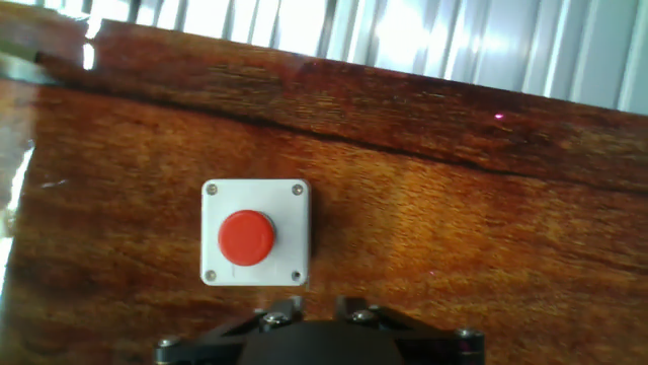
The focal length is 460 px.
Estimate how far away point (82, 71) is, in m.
0.378
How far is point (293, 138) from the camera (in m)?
0.372
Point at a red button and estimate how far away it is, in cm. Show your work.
Pixel: (246, 233)
Endpoints: (246, 210), (246, 266)
Size in pixels = 266 − 210 = 56 px
Actual size ≈ 3.4 cm
Distance from the camera = focal length × actual size ÷ size in pixels = 460 × 3.4 ÷ 56 = 27.9 cm
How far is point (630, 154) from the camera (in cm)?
36.3
